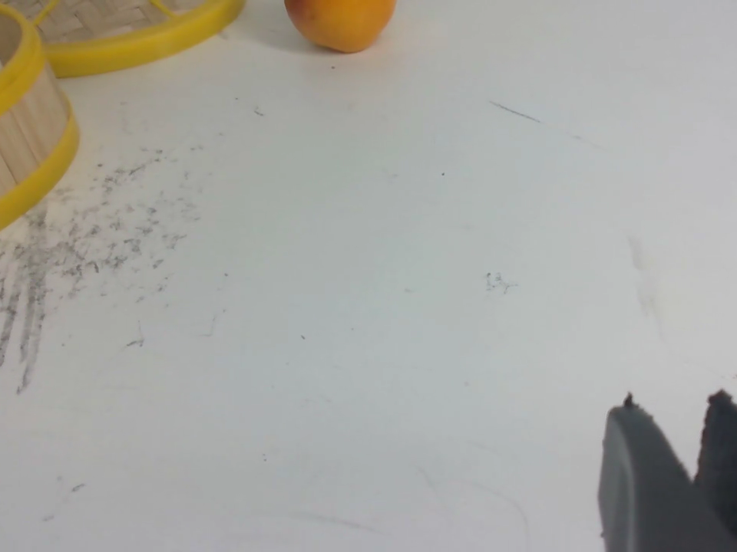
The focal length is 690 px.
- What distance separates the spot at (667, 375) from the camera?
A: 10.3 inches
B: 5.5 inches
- A
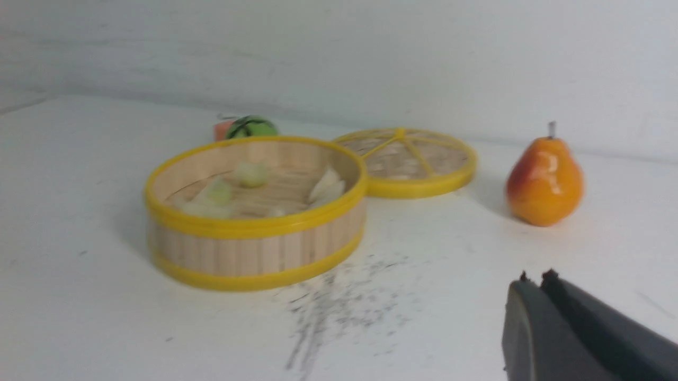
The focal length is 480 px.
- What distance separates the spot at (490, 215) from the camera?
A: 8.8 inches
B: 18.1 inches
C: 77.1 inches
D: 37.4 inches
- B
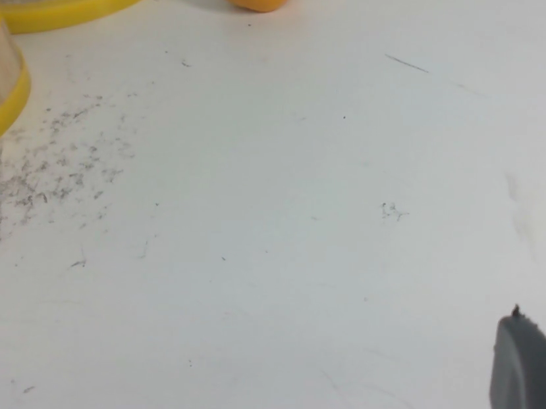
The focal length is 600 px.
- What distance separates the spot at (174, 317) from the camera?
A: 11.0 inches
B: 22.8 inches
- A
